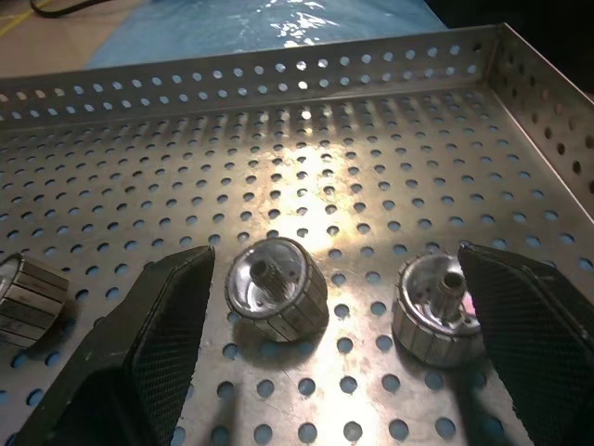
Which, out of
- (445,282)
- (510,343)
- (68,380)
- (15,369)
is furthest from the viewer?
(15,369)

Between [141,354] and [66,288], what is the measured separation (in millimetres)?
131

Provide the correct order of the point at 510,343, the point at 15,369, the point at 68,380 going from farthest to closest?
the point at 15,369 → the point at 510,343 → the point at 68,380

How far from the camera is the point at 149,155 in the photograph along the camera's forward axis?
25.9 centimetres

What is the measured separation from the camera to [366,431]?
125 mm

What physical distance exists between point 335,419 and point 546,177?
165mm

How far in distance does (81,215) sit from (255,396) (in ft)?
0.524

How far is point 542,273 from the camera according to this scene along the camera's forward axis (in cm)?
7.5

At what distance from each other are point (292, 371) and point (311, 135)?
158mm

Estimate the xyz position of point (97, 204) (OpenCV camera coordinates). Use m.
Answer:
(-0.122, -0.012, 0.228)

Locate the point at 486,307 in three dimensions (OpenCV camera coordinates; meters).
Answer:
(0.048, 0.020, 0.089)

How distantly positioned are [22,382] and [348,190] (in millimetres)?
177

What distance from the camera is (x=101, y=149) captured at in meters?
0.274

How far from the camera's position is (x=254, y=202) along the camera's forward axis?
211 millimetres

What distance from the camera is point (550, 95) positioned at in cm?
19.8

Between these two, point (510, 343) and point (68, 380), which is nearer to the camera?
point (68, 380)

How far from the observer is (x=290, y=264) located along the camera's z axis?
0.139 metres

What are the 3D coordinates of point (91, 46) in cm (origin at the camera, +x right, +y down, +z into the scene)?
(-24.5, -21.5, 44.0)

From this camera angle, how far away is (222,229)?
200mm

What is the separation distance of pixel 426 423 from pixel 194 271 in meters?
0.096

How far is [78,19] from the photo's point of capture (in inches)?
20.77

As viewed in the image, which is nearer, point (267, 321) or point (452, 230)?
point (267, 321)

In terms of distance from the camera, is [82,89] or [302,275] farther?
[82,89]
